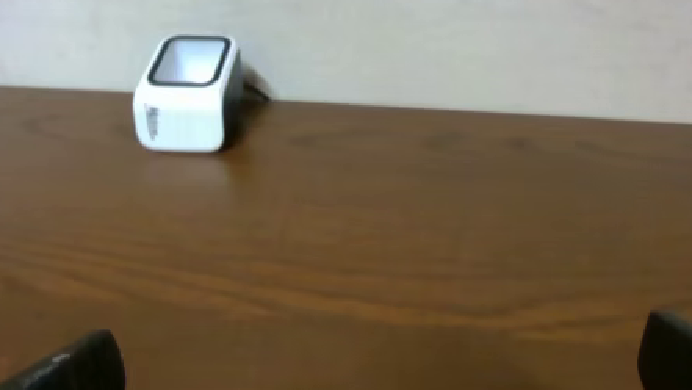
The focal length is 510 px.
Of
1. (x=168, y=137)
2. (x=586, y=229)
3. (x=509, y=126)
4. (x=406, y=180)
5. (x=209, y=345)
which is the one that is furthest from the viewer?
(x=509, y=126)

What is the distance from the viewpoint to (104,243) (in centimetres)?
39.6

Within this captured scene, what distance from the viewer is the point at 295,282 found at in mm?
356

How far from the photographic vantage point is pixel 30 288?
354 millimetres

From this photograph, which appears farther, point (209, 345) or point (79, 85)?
point (79, 85)

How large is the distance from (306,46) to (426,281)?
1.158ft

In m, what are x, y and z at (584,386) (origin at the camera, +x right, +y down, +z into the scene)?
(0.134, 0.107, 0.281)

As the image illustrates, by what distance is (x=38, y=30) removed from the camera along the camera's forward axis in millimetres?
634

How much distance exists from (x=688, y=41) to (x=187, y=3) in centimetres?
56.4

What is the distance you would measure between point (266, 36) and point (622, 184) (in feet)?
1.36

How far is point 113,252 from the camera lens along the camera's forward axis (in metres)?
0.39

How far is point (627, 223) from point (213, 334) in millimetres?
334

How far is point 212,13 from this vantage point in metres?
0.59

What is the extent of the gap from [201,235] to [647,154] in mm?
447

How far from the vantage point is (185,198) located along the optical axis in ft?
1.47

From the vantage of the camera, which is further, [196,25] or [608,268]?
[196,25]

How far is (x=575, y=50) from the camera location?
55.5cm

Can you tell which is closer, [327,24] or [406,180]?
[406,180]

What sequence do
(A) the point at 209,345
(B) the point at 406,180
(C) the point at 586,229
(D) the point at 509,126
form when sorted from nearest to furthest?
(A) the point at 209,345 → (C) the point at 586,229 → (B) the point at 406,180 → (D) the point at 509,126

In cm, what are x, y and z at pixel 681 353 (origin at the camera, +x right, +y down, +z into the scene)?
(5.5, 2.6, 8.0)

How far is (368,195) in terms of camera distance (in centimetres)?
45.1

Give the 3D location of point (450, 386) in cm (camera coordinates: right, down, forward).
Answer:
(5.8, 10.7, 28.3)

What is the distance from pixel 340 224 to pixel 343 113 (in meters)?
0.22
